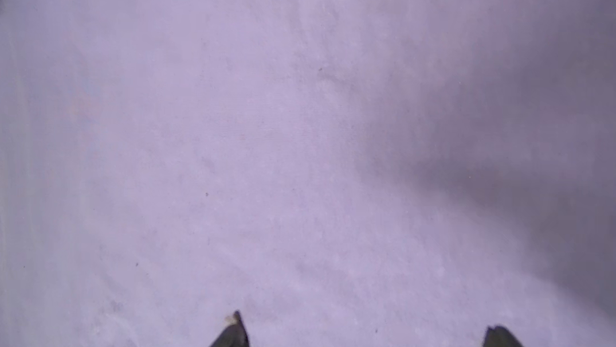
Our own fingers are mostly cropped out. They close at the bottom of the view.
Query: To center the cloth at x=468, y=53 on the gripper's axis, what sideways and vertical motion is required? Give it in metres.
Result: right: 0.035; up: 0.051
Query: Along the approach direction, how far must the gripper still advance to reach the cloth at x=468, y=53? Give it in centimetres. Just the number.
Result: 5.4
